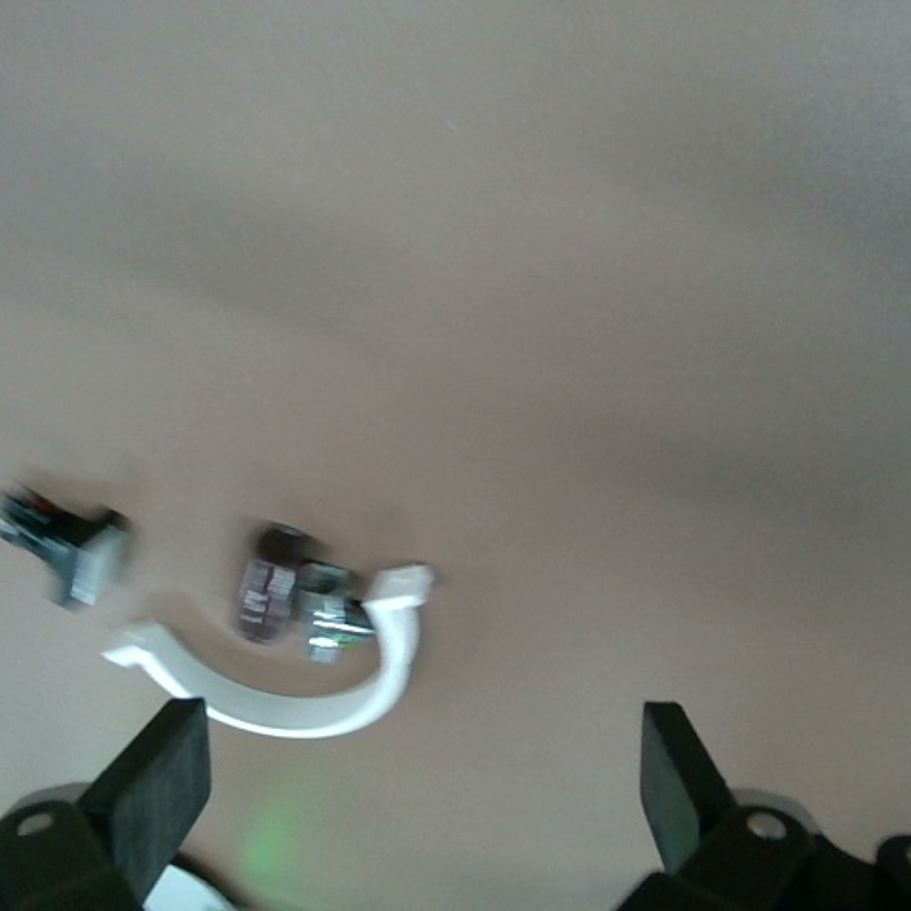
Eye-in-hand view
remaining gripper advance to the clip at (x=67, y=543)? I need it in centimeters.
20.9 centimeters
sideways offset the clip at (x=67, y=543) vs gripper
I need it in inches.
Left by 7.7 inches
